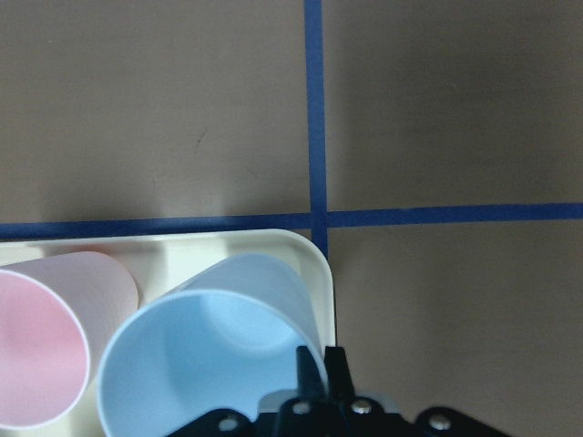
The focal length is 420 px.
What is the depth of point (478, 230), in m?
0.255
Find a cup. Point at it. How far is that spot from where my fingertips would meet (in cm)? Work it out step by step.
Where the fingertips would meet: at (326, 371), depth: about 16.0 cm
Cup: at (66, 302), depth: about 18.2 cm
Forward = object depth - fingertip depth = 18.2 - 16.0 = 2.2 cm
Right of the fingertips: about -11.1 cm
Down from the fingertips: about -2.2 cm
Distance = sqrt(forward^2 + right^2 + down^2) = sqrt(2.2^2 + (-11.1)^2 + (-2.2)^2) = 11.5 cm
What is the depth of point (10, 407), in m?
0.200
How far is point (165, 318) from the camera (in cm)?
17.8
